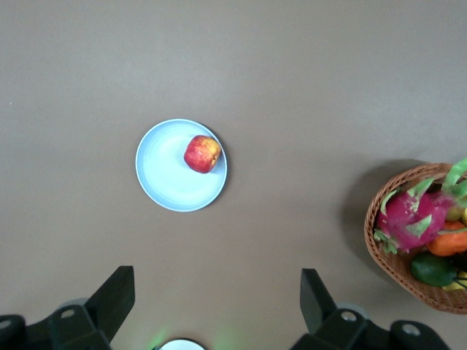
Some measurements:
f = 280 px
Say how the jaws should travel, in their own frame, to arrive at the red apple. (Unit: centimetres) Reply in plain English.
Estimate: 5.2 centimeters left, 7.4 centimeters up and 37.8 centimeters forward.
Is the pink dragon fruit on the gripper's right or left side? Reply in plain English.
For the pink dragon fruit, it's right.
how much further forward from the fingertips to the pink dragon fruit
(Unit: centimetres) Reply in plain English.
Approximately 30.5 centimeters.
